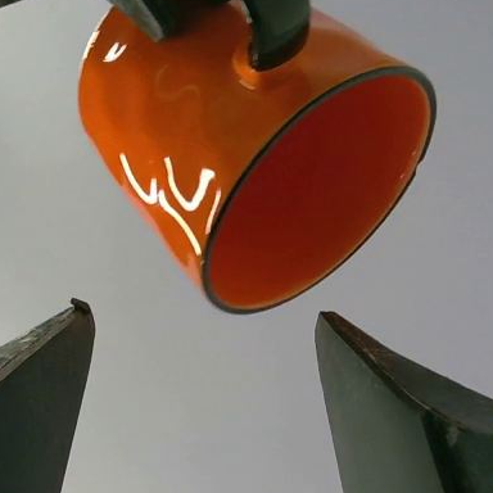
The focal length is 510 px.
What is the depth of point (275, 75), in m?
0.113
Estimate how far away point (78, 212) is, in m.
0.783
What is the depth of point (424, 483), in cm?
7.1
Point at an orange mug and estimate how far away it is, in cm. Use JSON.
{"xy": [293, 152], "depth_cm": 17.8}
